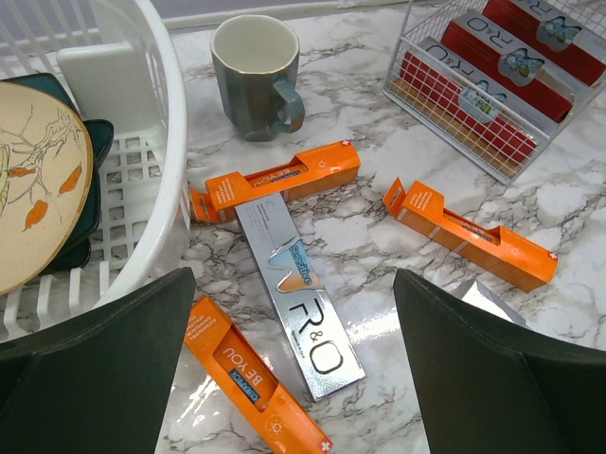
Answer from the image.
* **the silver box at x=312, y=326_width:** 4.5 centimetres
* **camera depth of the orange box at x=504, y=253:** 35.9 centimetres
* **the silver box at x=312, y=326 major axis length:** 18.2 centimetres
